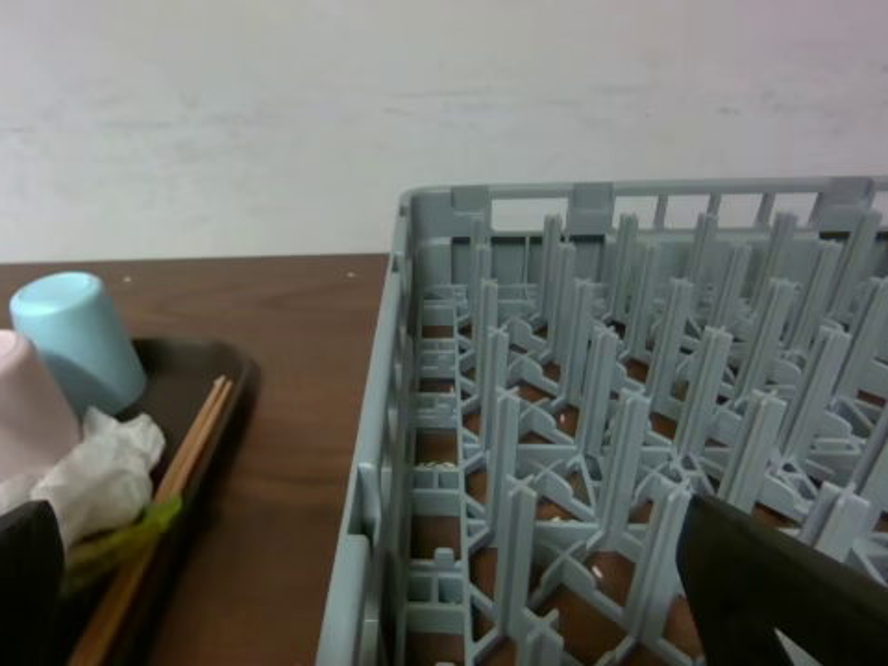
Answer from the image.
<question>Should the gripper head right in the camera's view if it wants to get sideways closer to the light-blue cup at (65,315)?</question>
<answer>no</answer>
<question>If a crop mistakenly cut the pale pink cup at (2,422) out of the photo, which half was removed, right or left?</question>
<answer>left</answer>
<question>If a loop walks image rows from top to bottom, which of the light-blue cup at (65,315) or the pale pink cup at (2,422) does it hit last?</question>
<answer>the pale pink cup</answer>
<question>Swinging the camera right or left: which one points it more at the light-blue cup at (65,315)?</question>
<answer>left</answer>
